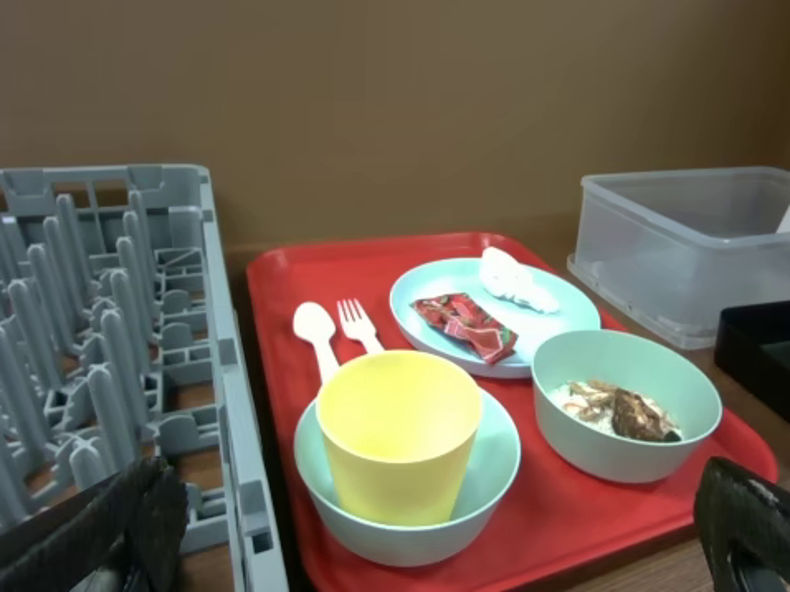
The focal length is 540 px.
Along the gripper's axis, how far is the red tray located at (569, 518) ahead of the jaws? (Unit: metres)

0.146 m

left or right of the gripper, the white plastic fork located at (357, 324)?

left

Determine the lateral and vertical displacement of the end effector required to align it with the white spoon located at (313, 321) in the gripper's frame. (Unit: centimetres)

left by 10.5 cm; down by 14.2 cm

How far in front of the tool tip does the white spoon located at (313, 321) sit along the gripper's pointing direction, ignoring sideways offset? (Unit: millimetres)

317 mm

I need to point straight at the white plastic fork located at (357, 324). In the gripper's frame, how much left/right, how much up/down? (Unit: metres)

left by 0.069 m; down by 0.147 m

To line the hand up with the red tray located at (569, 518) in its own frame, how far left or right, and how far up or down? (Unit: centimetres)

right by 7.4 cm; down by 17.5 cm

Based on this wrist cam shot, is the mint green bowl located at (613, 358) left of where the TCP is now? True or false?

false

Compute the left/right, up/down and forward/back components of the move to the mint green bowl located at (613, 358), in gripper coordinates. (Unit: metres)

right by 0.129 m; down by 0.145 m; forward by 0.267 m

